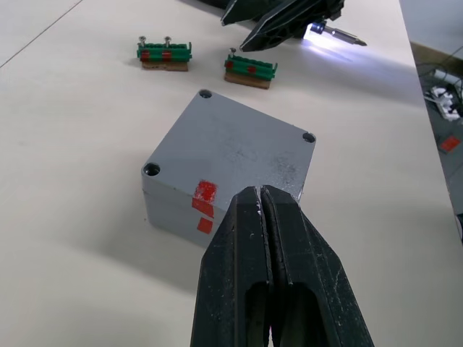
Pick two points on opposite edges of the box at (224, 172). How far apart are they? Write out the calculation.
True size ≈ 8.8 cm
Edge pixels: (195, 243), (252, 108)
Apparent size = √((252 − 195)² + (243 − 108)²) = 147 px
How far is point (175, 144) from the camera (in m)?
0.152
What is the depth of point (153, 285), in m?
0.152
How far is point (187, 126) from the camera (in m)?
0.160
